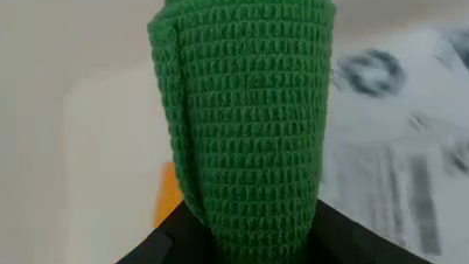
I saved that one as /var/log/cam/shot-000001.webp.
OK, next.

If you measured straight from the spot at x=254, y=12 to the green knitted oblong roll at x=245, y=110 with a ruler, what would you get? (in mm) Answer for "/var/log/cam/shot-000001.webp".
~18mm.
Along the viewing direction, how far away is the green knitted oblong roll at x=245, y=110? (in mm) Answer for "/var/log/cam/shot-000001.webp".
~71mm.
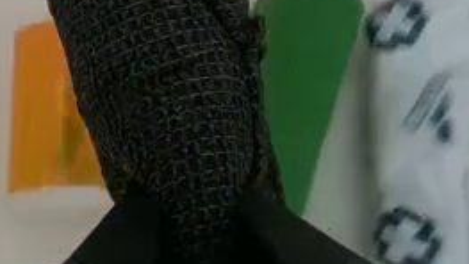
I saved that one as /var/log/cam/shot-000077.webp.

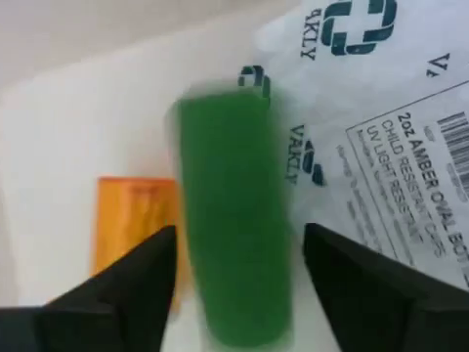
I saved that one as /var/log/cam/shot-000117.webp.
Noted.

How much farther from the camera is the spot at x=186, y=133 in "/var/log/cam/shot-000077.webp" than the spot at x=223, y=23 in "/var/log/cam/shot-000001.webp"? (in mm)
27mm.
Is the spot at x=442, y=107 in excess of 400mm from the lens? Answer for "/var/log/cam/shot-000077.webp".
No.
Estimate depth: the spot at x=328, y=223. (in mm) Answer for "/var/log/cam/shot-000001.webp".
~77mm.
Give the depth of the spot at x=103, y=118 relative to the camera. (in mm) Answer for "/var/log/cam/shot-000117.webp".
~163mm.
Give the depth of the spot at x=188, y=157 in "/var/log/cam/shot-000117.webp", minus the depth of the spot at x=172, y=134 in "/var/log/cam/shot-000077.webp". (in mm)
21mm.
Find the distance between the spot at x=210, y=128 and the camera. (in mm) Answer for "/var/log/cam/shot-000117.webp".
~115mm.
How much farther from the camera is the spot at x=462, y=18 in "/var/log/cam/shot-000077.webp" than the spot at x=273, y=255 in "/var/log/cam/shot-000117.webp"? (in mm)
96mm.
